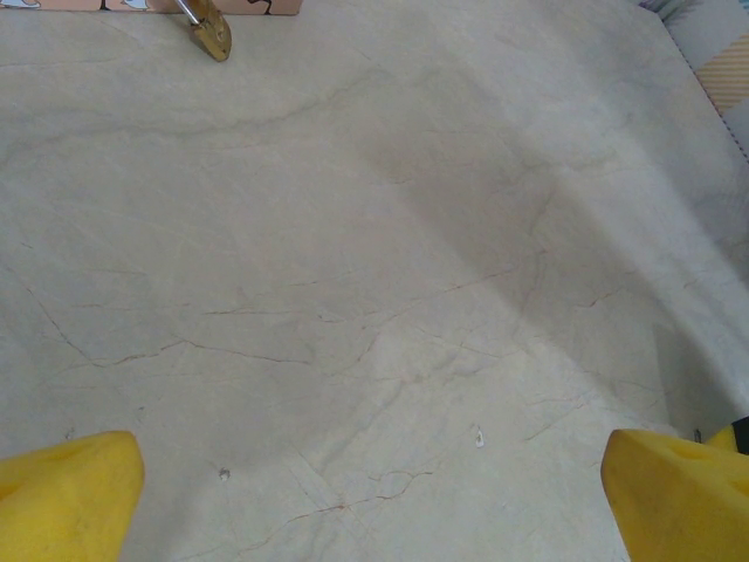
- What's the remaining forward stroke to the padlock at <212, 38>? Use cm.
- The padlock at <212, 38>: 23.4 cm.
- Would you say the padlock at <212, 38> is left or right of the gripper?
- Should be left.
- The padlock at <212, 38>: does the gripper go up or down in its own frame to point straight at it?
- Move the gripper up.
